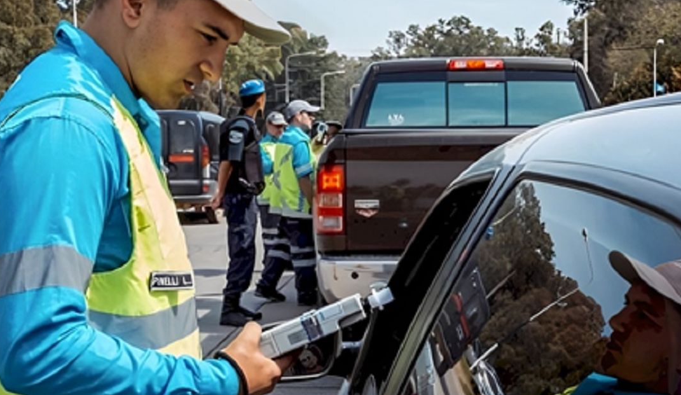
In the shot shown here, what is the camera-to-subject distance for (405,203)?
5.59 m

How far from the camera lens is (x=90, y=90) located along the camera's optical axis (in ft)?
5.18

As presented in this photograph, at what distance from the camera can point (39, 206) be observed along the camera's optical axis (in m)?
1.38

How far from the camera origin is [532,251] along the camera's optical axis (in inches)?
59.2

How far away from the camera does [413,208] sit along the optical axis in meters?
5.58

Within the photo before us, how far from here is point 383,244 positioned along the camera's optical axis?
18.8ft

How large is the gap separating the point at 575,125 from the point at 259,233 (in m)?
13.8

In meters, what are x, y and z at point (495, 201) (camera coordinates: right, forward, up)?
(0.31, 1.73, -0.01)

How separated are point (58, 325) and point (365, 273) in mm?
4295

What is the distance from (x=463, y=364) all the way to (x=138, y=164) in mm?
703

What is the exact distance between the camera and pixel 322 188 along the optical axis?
18.7 ft

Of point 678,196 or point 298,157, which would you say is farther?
point 298,157

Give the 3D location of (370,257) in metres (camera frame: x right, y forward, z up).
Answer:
(0.20, 5.71, -0.39)

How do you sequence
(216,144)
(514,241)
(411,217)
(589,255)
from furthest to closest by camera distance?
(216,144) > (411,217) > (514,241) > (589,255)

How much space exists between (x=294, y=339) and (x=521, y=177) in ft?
1.85

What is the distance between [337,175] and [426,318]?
3694 mm

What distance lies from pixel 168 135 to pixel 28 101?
1468cm

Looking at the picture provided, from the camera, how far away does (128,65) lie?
172 cm

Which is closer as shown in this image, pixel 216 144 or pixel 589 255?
pixel 589 255

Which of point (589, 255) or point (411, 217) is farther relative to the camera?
point (411, 217)

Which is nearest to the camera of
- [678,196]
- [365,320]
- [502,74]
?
[678,196]

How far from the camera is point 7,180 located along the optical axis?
140 cm

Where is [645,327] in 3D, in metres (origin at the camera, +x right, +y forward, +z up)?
(0.38, 1.08, -0.16)
